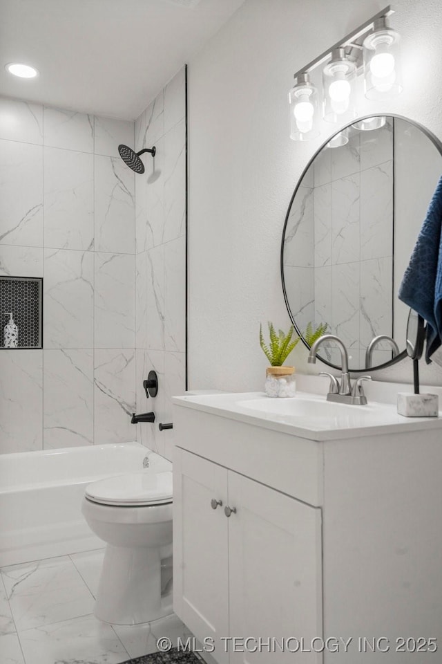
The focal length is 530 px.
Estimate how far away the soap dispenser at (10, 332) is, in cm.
311.5
